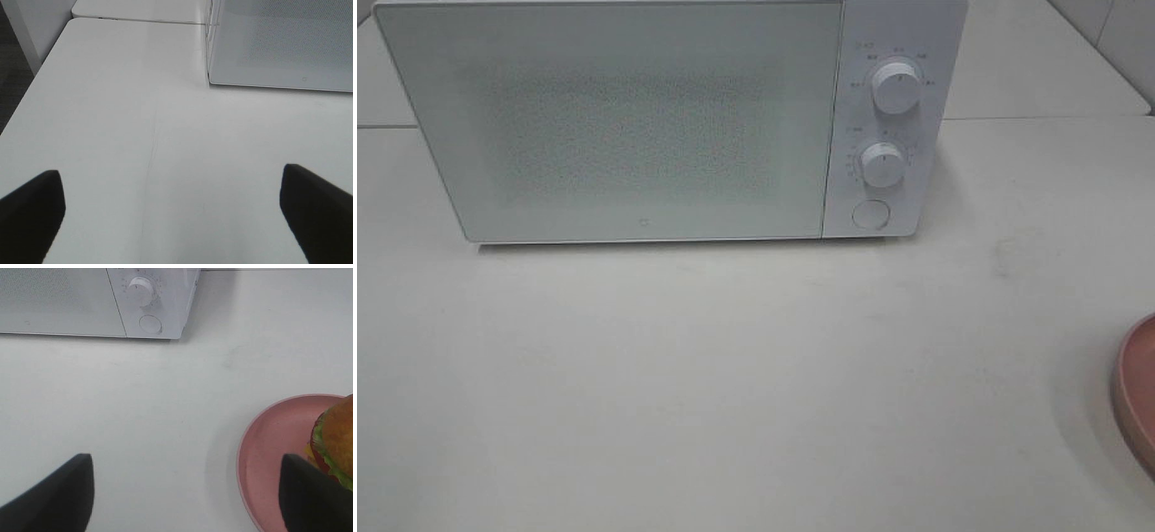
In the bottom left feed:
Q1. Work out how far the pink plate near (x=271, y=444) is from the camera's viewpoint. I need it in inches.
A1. Approx. 15.5in.

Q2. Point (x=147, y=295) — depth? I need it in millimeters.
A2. Approx. 451mm.

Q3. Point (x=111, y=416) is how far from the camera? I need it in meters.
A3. Approx. 0.455m.

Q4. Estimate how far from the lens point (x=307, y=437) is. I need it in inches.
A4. Approx. 15.5in.

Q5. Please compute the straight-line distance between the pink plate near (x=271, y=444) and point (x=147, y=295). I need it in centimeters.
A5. Approx. 26.1cm.

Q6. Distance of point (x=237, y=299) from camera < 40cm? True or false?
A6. False.

